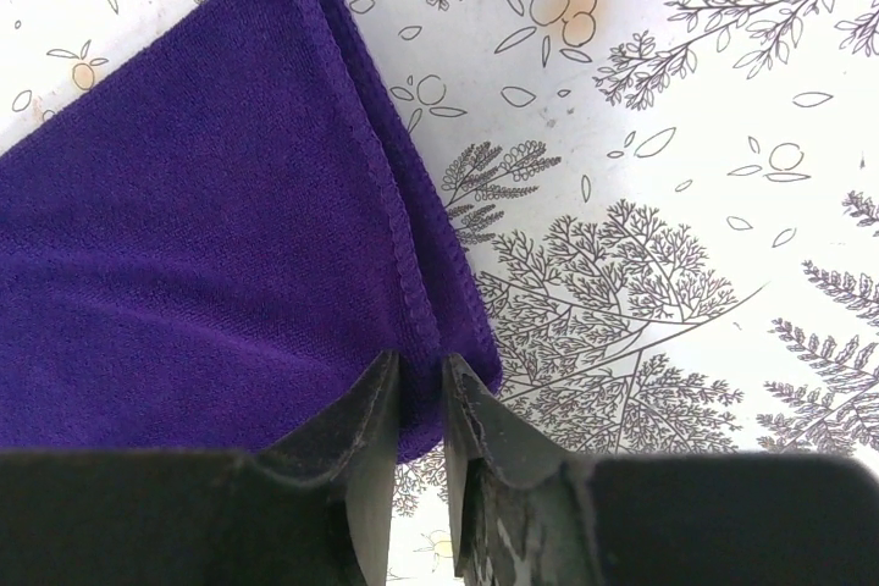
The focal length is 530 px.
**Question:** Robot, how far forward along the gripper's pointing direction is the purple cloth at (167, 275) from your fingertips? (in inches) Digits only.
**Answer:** 1.7

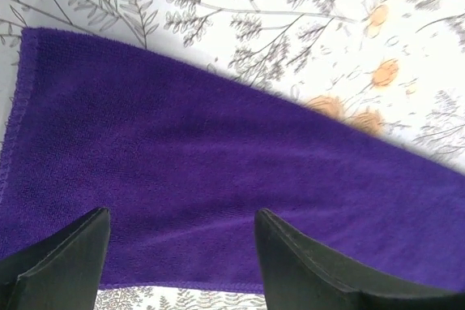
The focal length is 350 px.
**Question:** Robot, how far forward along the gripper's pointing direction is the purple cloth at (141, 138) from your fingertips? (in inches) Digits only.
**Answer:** 2.1

